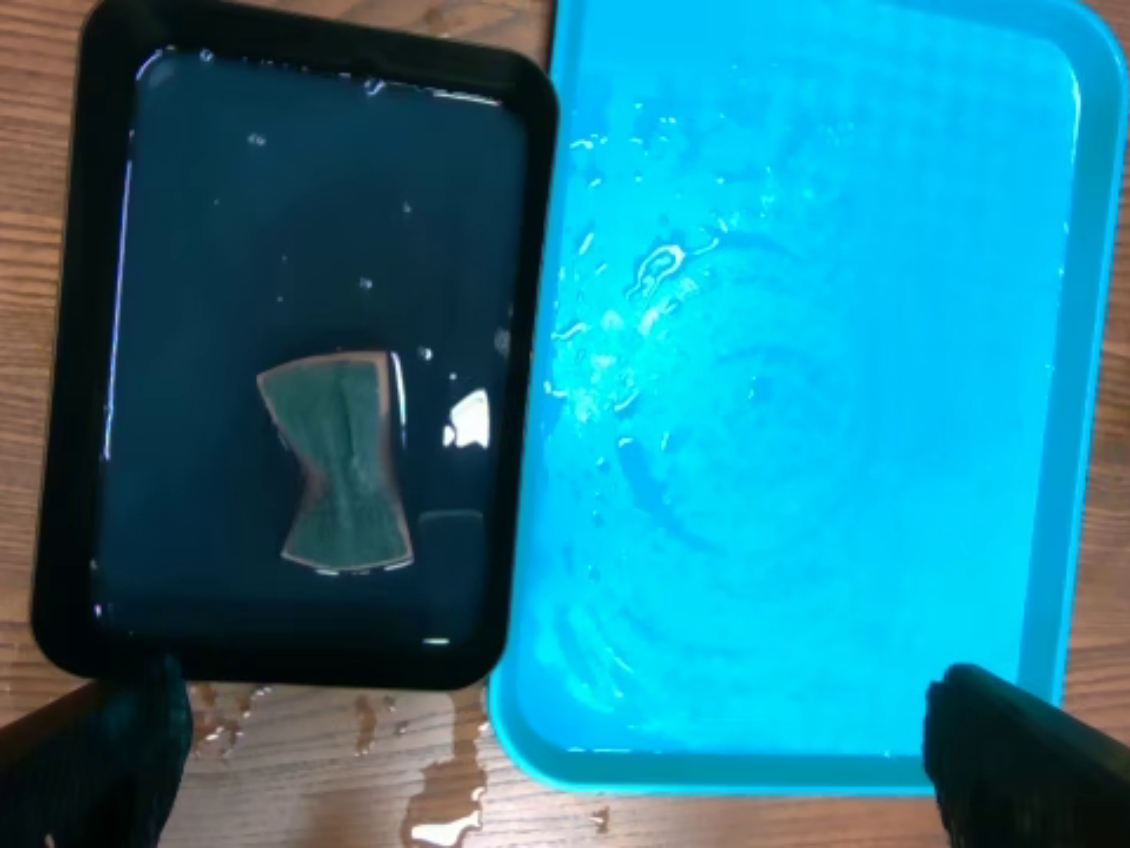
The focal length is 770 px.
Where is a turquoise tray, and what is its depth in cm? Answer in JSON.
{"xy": [836, 177], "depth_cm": 38.5}
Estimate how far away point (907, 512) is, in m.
0.40
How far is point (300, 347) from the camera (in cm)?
33.9
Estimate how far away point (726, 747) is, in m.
0.39
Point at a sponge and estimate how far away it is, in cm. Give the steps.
Pixel: (326, 392)
Edge pixels: (320, 356), (348, 571)
Size in pixels = sqrt((348 - 320)^2 + (571 - 356)^2) = 217 px
Actual size ≈ 9.2 cm
Distance from the camera = focal length * actual size / size in pixels = 770 * 9.2 / 217 = 32.6 cm
